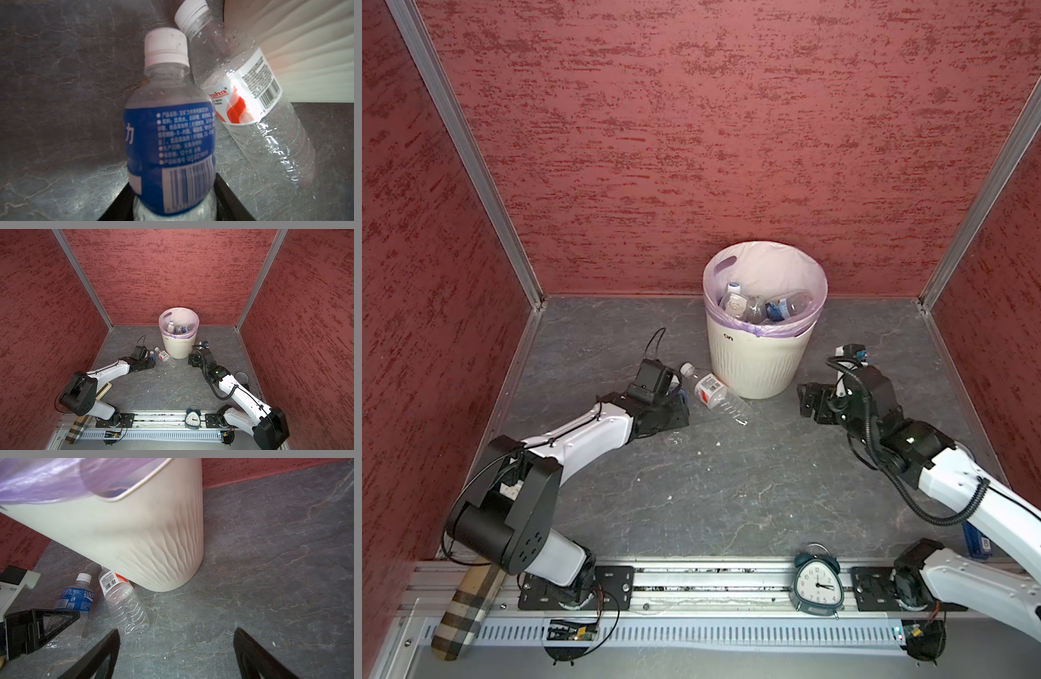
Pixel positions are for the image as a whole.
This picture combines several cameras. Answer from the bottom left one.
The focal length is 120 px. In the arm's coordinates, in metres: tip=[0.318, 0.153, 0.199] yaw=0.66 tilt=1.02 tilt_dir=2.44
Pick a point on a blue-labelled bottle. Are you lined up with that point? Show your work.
Blue-labelled bottle: pixel (77, 599)
Going straight down, the gripper lands at: (202, 639)
Error right in the picture ≈ -0.273 m
Error up in the picture ≈ 0.078 m
Picture right, in the arm's axes = (cos(yaw), sin(yaw)) = (cos(0.66), sin(0.66)) = (0.790, 0.613)
Picture up, in the arm's axes = (-sin(yaw), cos(yaw)) = (-0.613, 0.790)
Move = error right · picture right + error up · picture up = -0.273 · (0.790, 0.613) + 0.078 · (-0.613, 0.790) = (-0.263, -0.106) m
New position = tip + move = (0.318, 0.153) + (-0.263, -0.106) = (0.055, 0.047) m
Distance to move = √((-0.263)² + (-0.106)²) = 0.284 m
Lined up (within 0.02 m)? 0.284 ≥ 0.02, so no
